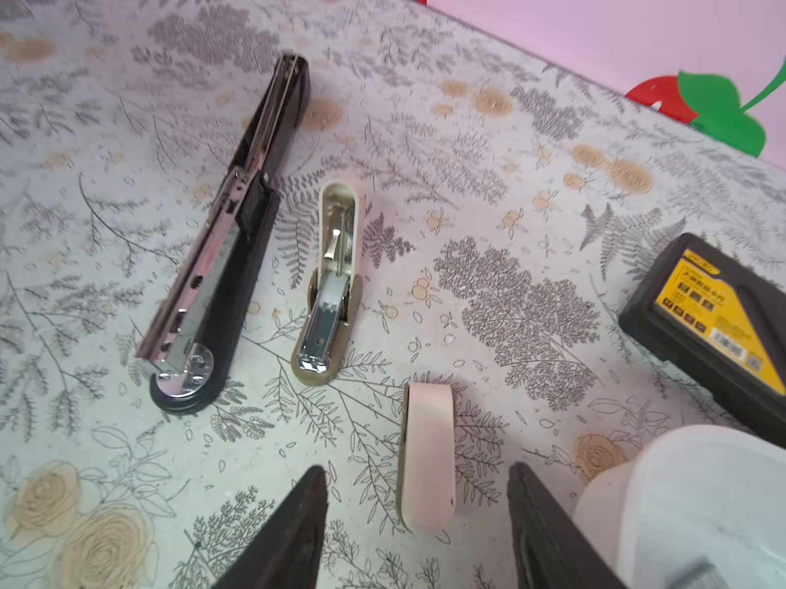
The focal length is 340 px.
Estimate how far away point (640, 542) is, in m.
0.170
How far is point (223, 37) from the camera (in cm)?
35.7
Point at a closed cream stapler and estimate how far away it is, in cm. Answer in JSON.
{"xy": [426, 459], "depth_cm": 15.2}
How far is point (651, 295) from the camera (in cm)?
21.9
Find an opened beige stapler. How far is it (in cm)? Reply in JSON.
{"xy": [330, 291], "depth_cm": 20.0}
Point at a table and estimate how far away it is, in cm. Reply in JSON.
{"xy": [516, 182], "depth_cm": 29.2}
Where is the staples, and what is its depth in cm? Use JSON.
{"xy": [695, 581], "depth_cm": 16.3}
